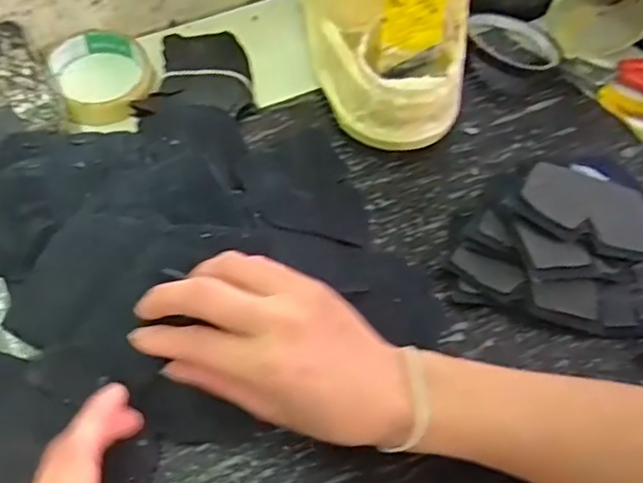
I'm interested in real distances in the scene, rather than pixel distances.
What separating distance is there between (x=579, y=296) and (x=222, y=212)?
0.23m

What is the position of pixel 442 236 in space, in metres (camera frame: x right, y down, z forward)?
(0.076, 0.000, 0.426)

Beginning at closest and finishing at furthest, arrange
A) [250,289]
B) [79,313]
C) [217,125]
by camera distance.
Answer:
[250,289]
[79,313]
[217,125]

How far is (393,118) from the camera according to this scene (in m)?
0.43

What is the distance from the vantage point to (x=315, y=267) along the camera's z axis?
1.226ft

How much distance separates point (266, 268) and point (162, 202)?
88 mm

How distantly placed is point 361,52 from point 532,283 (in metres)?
0.19

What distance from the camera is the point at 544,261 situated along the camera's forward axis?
1.318ft

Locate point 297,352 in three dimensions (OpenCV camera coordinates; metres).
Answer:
(-0.012, 0.051, 0.275)

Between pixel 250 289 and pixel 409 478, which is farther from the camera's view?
pixel 409 478

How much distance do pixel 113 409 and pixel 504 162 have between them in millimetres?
334

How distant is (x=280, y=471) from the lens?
328 mm

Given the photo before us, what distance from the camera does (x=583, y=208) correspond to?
1.383 ft

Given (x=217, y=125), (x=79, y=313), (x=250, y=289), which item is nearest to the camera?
(x=250, y=289)

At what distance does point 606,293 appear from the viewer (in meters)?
0.41

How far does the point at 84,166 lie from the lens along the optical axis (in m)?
0.37

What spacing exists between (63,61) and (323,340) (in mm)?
343

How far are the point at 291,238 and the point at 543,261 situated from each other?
154 millimetres

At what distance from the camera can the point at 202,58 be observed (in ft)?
1.66

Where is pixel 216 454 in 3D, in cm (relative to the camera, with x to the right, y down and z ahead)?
(-6.0, 12.1, 32.8)

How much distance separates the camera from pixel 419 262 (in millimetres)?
418

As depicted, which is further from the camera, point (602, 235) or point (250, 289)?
point (602, 235)

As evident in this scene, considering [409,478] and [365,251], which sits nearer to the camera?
[409,478]
